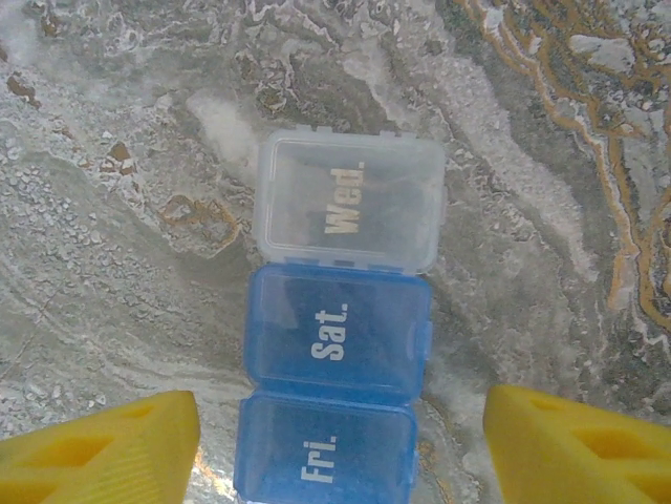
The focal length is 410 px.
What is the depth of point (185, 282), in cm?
11.5
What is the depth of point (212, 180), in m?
0.113
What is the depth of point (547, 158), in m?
0.106
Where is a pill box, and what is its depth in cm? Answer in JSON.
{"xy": [346, 200], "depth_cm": 8.8}
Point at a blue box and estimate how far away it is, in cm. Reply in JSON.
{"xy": [306, 452], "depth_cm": 9.0}
